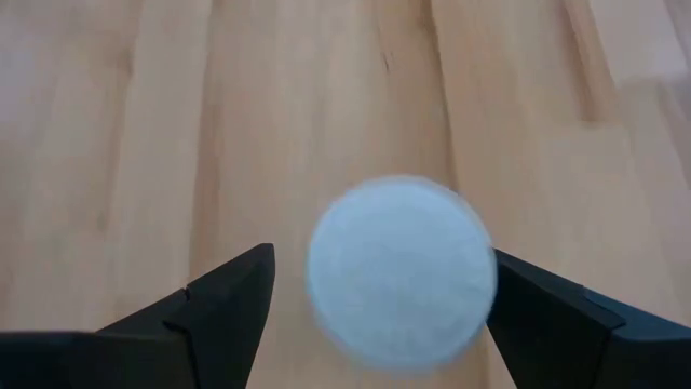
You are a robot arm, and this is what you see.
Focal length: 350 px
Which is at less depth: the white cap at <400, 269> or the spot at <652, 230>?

white cap at <400, 269>

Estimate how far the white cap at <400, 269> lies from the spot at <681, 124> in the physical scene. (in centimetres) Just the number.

20.4

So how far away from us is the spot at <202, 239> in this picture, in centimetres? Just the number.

17.9

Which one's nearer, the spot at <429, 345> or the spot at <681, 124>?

spot at <429, 345>

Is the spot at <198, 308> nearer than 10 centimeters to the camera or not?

Yes

